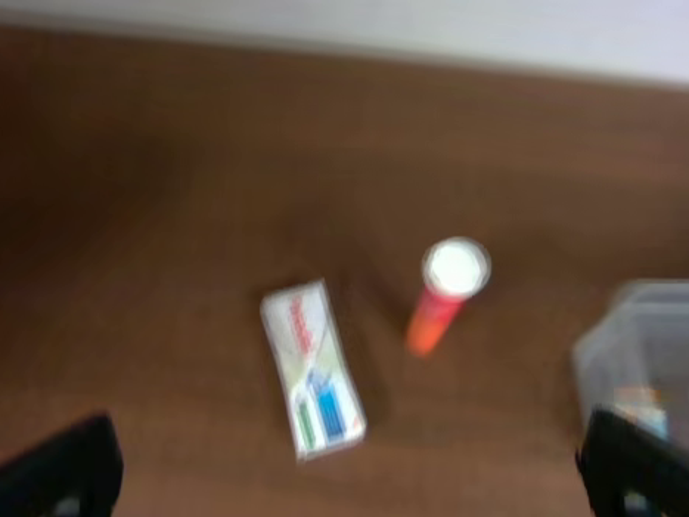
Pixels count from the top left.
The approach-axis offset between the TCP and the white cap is 0.186 meters.
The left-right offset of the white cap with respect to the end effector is 0.061 meters to the right.
